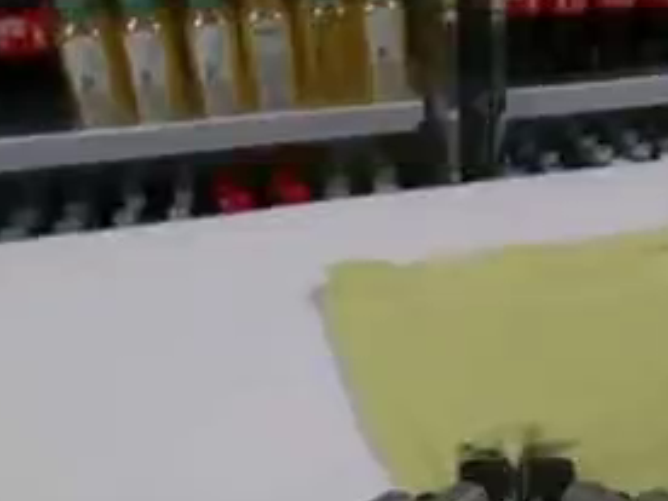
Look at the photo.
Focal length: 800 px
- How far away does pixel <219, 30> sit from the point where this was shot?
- 39.9in.
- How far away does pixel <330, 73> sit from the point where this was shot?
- 41.5in.
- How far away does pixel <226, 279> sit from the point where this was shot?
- 18.6in.
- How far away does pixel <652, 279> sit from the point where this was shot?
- 15.8in.
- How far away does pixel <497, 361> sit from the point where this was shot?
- 13.9in.
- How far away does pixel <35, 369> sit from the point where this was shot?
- 15.9in.
